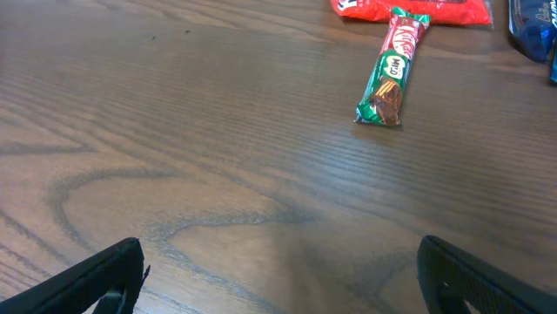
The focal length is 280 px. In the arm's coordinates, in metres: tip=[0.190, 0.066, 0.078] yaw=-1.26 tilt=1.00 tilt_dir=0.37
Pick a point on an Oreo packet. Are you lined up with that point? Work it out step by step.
Oreo packet: pixel (533, 33)
Going straight down, the gripper lands at: (288, 293)
Error right in the picture ≈ 0.214 m
Error up in the picture ≈ 0.197 m
Picture right, in the arm's axes = (cos(yaw), sin(yaw)) = (cos(-1.26), sin(-1.26)) = (0.306, -0.952)
Picture up, in the arm's axes = (-sin(yaw), cos(yaw)) = (0.952, 0.306)
Move = error right × picture right + error up × picture up = 0.214 × (0.306, -0.952) + 0.197 × (0.952, 0.306) = (0.253, -0.143) m
Goal = tip + move = (0.190, 0.066) + (0.253, -0.143) = (0.443, -0.077) m
Distance to move = √(0.253² + (-0.143)²) = 0.291 m
Lined up (within 0.02 m)? 0.291 ≥ 0.02, so no
